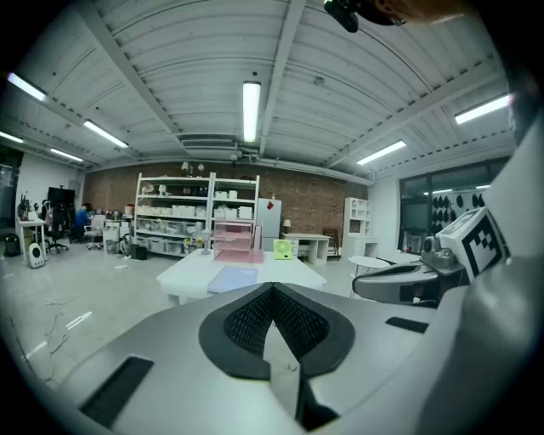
What's the distance to the spot at [166, 180] from the camera position (metres)? Round it.
Answer: Approx. 2.5 m
Next: the spot at [373, 296] or the spot at [336, 138], which is closer to the camera?
Answer: The spot at [373, 296]
Please give distance of the spot at [201, 190] from the spot at [344, 233]. [metres] Round it.
Answer: Approx. 4.1 m
The spot at [374, 179] is less than 8 m from camera, true?
Answer: Yep
Between the spot at [325, 224] and the spot at [166, 180], how far is it (metres)? Round it.
Answer: Approx. 4.4 m
depth from camera for the spot at [344, 233]
[metres] Round it.
Answer: Approx. 3.6 m
Is the spot at [325, 224] farther from the camera than the spot at [201, 190]?
Answer: Yep
